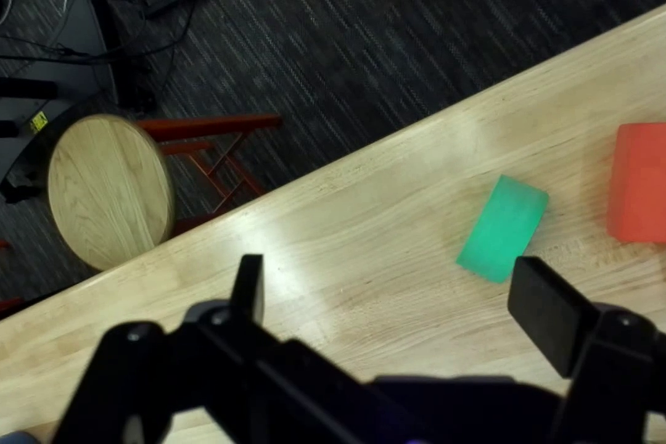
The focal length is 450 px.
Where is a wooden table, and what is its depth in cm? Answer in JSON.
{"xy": [343, 203], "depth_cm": 40.4}
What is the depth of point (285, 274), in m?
0.440
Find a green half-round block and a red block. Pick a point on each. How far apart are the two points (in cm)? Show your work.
Green half-round block: pixel (502, 228), depth ~ 32.3 cm
Red block: pixel (653, 182), depth ~ 28.5 cm
Gap across the image ~ 8.4 cm
Depth gap = 32.3 - 28.5 = 3.8 cm
Total distance = sqrt(gap across the image**2 + depth gap**2) = sqrt(8.4**2 + 3.8**2) = 9.2 cm
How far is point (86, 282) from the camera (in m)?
0.549
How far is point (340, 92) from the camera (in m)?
1.376
